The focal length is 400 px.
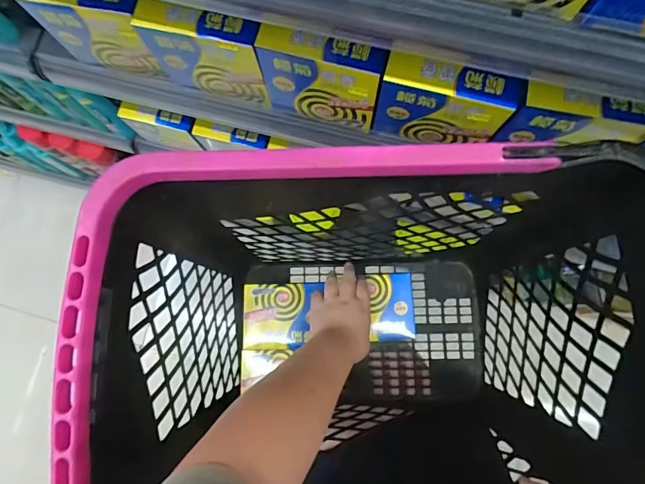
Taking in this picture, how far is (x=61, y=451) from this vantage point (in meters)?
0.342

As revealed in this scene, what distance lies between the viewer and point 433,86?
1.309 feet

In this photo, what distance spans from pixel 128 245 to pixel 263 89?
0.796 feet

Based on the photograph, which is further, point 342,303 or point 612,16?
point 342,303

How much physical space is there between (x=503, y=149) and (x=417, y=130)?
0.143 m

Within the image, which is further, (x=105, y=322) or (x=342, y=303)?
(x=342, y=303)

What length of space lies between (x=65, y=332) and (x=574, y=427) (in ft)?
1.872

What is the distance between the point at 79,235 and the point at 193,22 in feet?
0.791

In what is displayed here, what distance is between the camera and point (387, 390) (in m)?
0.768

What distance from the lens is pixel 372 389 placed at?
769mm

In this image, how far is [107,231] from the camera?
0.383 m

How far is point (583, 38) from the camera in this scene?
0.951ft

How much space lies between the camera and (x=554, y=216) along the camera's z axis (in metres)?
0.512

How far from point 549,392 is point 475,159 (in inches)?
14.47

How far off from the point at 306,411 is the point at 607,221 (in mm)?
369

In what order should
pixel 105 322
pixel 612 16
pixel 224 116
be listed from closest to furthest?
pixel 612 16 < pixel 105 322 < pixel 224 116

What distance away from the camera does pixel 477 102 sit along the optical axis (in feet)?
1.315

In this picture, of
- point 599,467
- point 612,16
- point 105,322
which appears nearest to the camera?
point 612,16

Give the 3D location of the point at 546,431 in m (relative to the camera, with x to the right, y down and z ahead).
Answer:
(0.300, 0.253, 0.540)

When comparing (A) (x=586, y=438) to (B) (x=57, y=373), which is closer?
(B) (x=57, y=373)

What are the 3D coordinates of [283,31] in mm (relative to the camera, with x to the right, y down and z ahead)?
(-39, -210, 402)

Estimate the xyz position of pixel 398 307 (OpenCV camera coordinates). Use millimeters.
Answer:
(122, 105, 649)

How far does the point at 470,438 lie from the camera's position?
2.335ft
